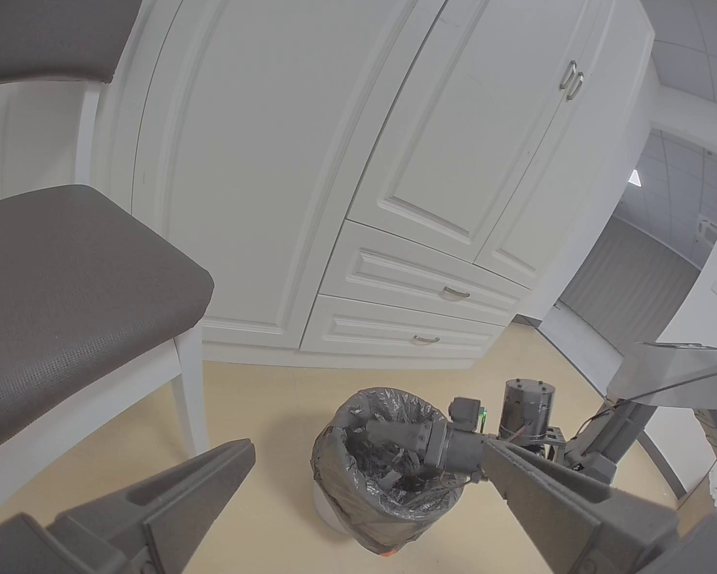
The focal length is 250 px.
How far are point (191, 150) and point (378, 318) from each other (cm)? Around 56.6 cm.
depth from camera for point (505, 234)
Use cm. Around 66.4 cm.
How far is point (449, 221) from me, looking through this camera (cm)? Around 58.6 cm.
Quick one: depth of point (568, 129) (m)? Around 0.518 m.
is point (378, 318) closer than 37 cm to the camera No.
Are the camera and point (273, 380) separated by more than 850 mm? No.
